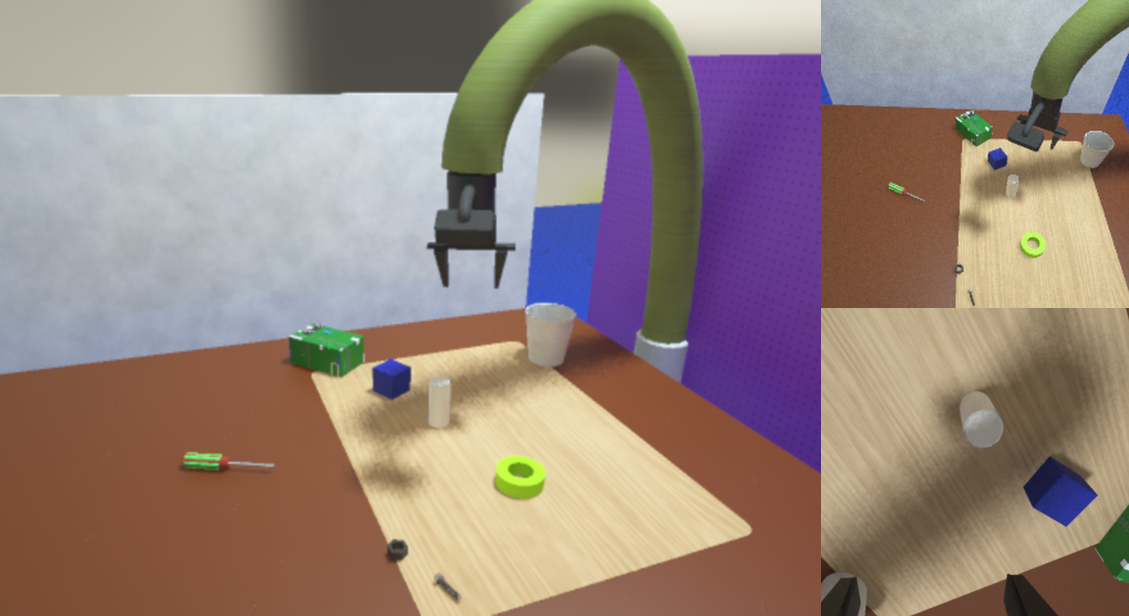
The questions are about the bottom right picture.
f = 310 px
Along the tool's pointing axis, how far past the tip is the cube at 1058,492?
Answer:
About 15.4 cm
What is the full left/right, up/down, forward/back move of the jaws toward the cylinder?
Answer:
Right: 3.7 cm, up: 3.5 cm, forward: 13.1 cm
How far do I shift left or right to line up with the cube at 1058,492?
Answer:
Right: 11.8 cm
